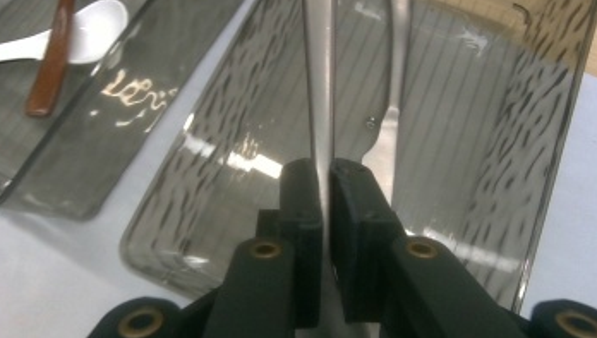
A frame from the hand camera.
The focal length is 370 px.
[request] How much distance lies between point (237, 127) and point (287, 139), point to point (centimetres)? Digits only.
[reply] 3.3
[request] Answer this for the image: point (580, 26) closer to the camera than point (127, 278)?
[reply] yes
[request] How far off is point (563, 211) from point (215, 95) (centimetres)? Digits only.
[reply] 22.0
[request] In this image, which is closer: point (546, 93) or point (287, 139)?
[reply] point (546, 93)
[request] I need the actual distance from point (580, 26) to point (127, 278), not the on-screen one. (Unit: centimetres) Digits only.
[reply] 28.2
